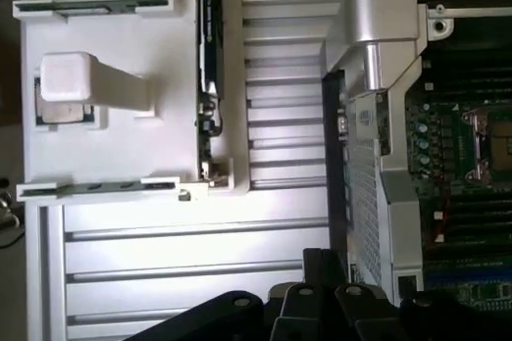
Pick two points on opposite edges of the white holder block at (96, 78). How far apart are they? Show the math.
True size ≈ 2.8 cm
Opposite edges: (94, 104), (99, 60)
Size in pixels = sqrt((99 - 94)^2 + (104 - 60)^2) = 44 px
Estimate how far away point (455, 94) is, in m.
0.364
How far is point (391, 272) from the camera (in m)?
0.208
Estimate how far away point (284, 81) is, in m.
0.379
